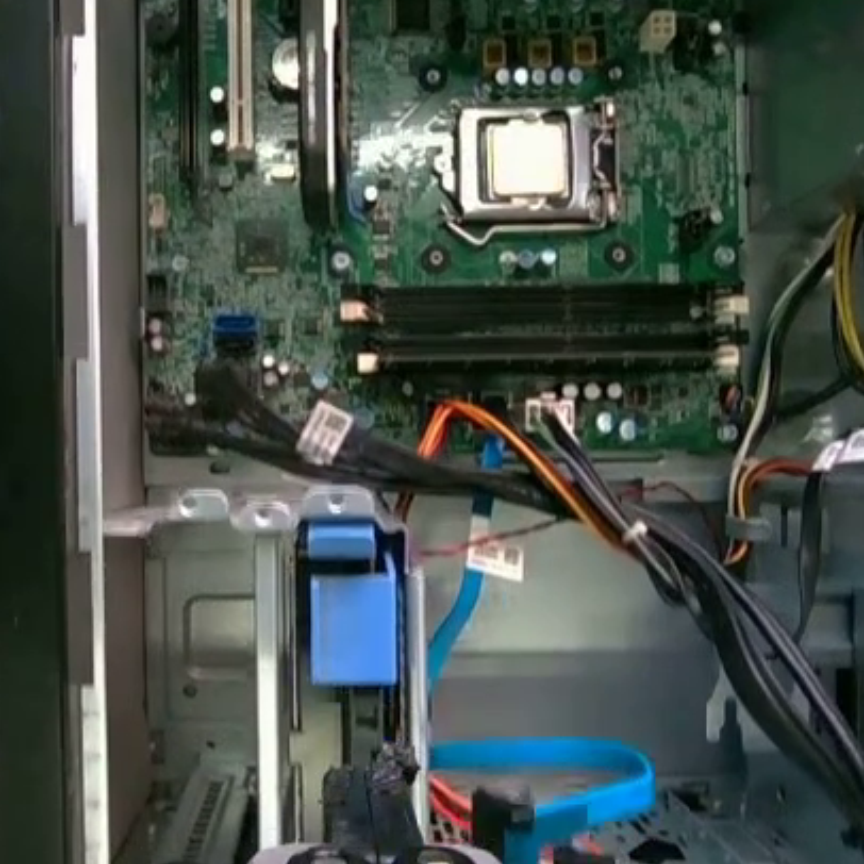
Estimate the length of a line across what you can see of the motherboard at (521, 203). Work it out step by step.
True size ≈ 24.2 cm
Edge pixels: (145, 203), (737, 203)
Apparent size = 737 - 145 = 592 px
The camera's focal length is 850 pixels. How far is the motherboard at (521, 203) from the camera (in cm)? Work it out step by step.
Distance = focal length × true size / apparent size = 850 × 24.2 / 592 = 34.7 cm
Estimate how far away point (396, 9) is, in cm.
34.5
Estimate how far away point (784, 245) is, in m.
0.351
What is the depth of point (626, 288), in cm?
33.8
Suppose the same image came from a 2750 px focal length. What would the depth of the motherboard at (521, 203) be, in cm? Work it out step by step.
Distance = focal length × true size / apparent size = 2750 × 24.2 / 592 = 112.4 cm
